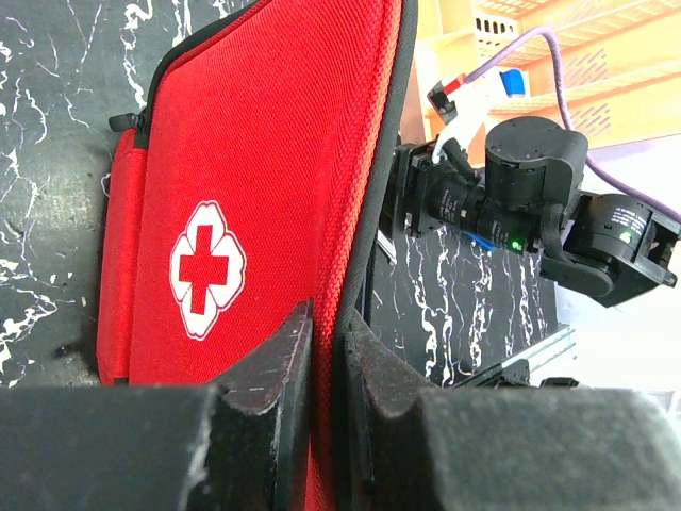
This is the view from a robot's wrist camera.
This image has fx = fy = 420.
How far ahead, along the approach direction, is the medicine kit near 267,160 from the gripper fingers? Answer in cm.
Projected onto the approach axis, the distance from the fingertips to the medicine kit near 267,160 comes to 5.6 cm.
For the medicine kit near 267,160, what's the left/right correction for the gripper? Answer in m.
The side-to-side move that centers the gripper on the medicine kit near 267,160 is 0.025 m to the left.
